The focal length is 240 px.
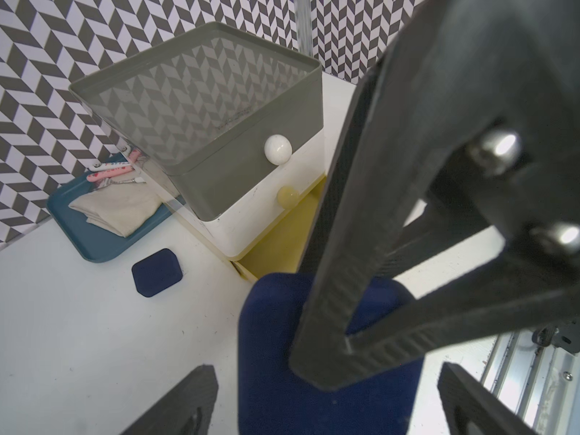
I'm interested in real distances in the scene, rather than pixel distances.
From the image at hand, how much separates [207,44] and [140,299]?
1.184ft

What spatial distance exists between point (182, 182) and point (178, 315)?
223 mm

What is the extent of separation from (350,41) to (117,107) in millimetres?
632

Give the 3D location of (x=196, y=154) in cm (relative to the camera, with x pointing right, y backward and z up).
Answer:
(-7.8, -22.4, 5.0)

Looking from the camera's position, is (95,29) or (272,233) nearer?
(272,233)

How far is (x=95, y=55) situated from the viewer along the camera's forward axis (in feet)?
1.572

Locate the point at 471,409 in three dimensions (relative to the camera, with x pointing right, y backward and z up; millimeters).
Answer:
(56, -66, -56)

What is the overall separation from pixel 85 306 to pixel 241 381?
0.432 m

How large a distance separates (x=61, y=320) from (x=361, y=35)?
33.09 inches

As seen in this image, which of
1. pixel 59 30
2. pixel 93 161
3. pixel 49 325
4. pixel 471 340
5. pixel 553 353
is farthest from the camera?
pixel 93 161

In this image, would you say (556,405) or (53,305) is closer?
(556,405)

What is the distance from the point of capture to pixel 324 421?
0.278 ft

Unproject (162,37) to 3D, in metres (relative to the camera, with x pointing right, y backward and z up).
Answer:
(-0.246, -0.533, 0.329)

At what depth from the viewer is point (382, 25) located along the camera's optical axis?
1.995 ft

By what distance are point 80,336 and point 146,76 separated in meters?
0.346

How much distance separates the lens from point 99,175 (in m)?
0.521

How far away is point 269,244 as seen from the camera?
1.348 feet

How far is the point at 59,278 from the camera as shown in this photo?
43.5 cm

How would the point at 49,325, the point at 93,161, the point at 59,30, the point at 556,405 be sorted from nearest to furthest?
the point at 556,405
the point at 49,325
the point at 59,30
the point at 93,161

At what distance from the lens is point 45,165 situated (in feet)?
1.623

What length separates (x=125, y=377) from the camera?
33.2 centimetres

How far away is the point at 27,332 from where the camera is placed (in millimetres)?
388
